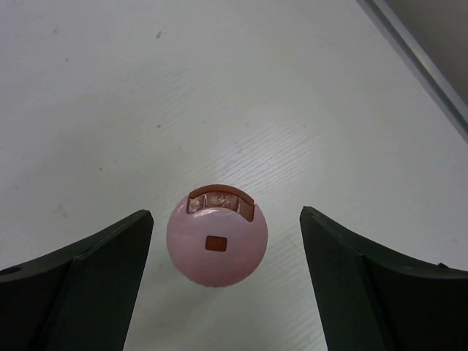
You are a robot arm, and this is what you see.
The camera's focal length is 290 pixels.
Prompt: The pink-capped jar at 216,226 less wide than 1.8 centimetres? Answer yes or no.
Response: no

Prompt: Looking at this photo, what's the depth of the pink-capped jar at 216,226? Measure in cm.
Response: 13.1 centimetres

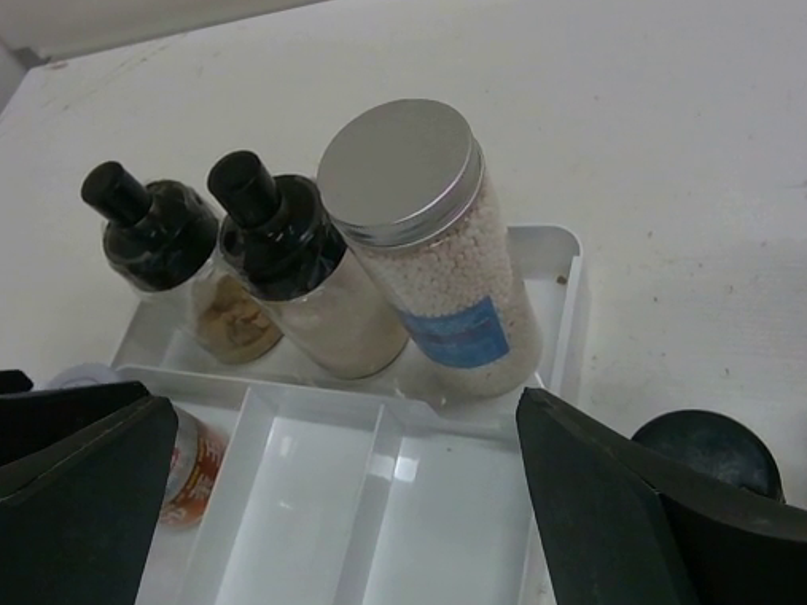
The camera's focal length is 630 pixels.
Prompt: The silver-capped jar at 406,193 less wide than 7 centimetres? Answer yes or no.
Response: yes

Prompt: Looking at this photo, what's the depth of the tray at 545,249? Measure in cm.
Response: 32.3 centimetres

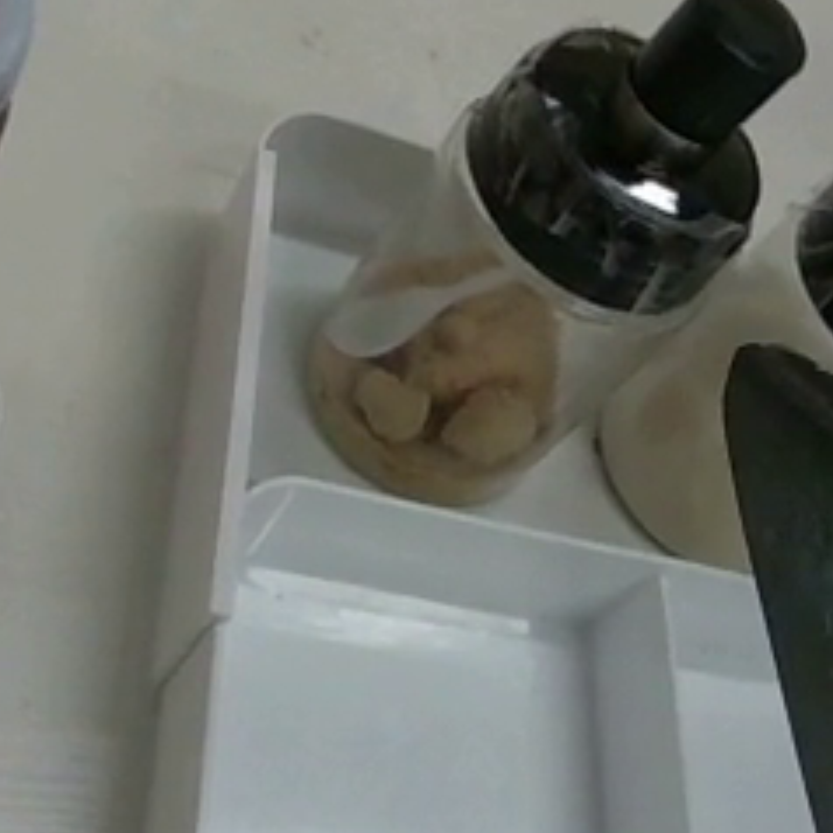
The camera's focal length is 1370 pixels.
Prompt: Looking at this photo, what's the depth of the white divided tray at 477,792? Measure in cm.
Response: 29.0 centimetres

